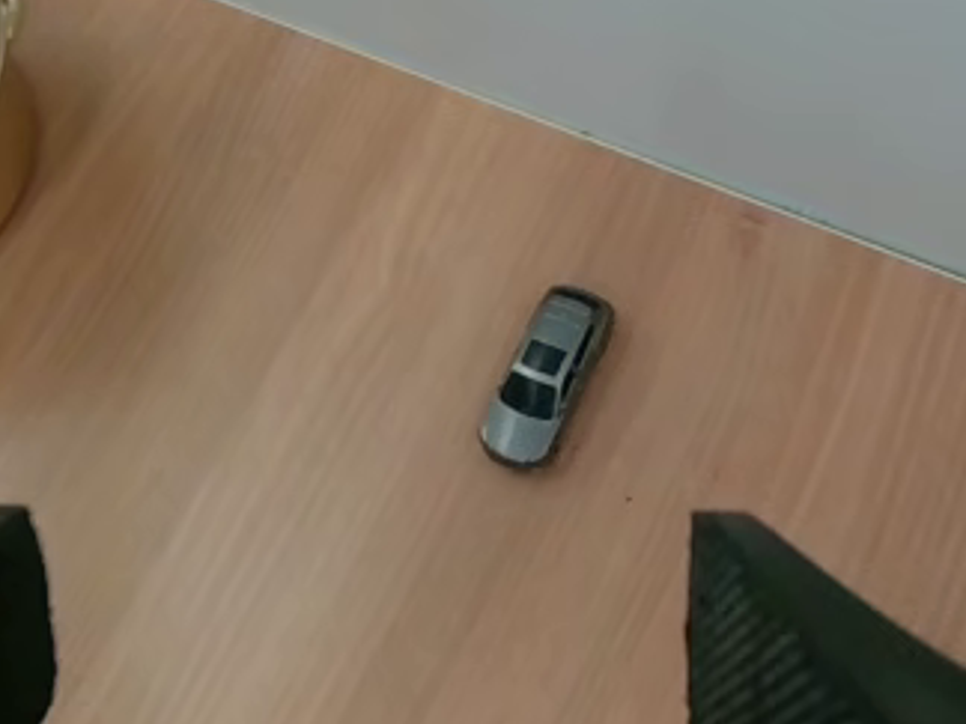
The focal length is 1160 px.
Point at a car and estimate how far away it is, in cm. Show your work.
Location: (570, 326)
Edge pixels: (507, 462), (587, 292)
Apparent size = sqrt((587 - 507)^2 + (462 - 292)^2) = 188 px
Physical size: about 6.5 cm
Distance from the camera = focal length * physical size / apparent size = 1160 * 6.5 / 188 = 40.1 cm
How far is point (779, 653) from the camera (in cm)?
9.0
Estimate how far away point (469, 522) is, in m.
0.40
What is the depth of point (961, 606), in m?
0.36
